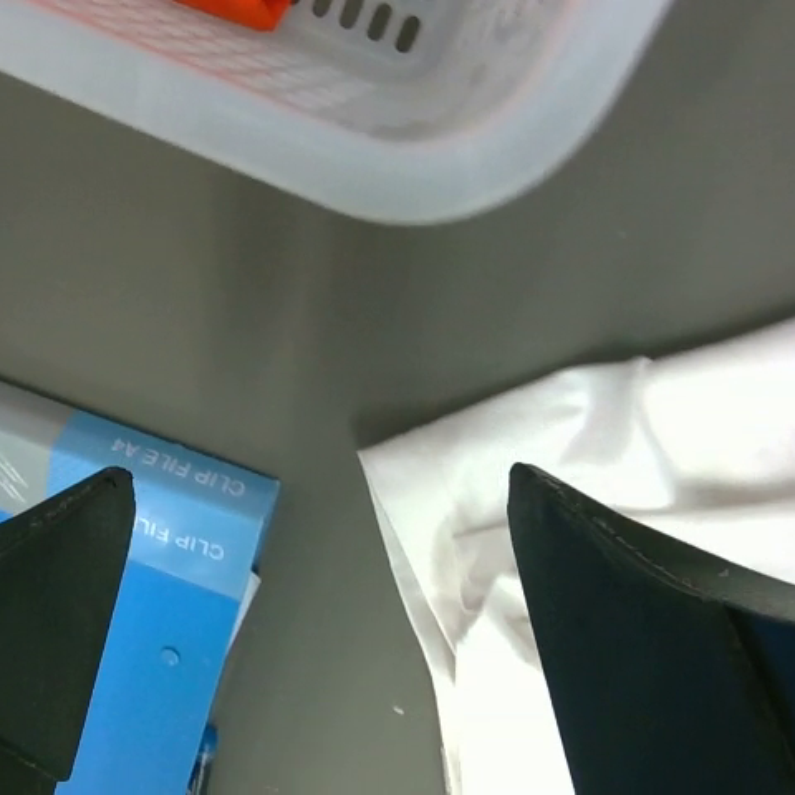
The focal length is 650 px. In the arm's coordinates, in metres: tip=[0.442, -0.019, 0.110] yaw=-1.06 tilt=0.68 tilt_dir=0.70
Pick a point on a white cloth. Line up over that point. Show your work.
White cloth: pixel (708, 443)
Where the gripper would land: (356, 402)
Error right in the picture ≈ 0.118 m
Error up in the picture ≈ -0.009 m
Picture right, in the arm's axes = (cos(yaw), sin(yaw)) = (cos(-1.06), sin(-1.06)) = (0.489, -0.872)
Picture up, in the arm's axes = (-sin(yaw), cos(yaw)) = (0.872, 0.489)
Move = error right × picture right + error up × picture up = 0.118 × (0.489, -0.872) + (-0.009) × (0.872, 0.489) = (0.050, -0.107) m
Goal = tip + move = (0.442, -0.019) + (0.050, -0.107) = (0.492, -0.126) m
Length of the move = √(0.050² + (-0.107)²) = 0.118 m
Lined up to begin with (within 0.02 m)? 0.118 ≥ 0.02, so no
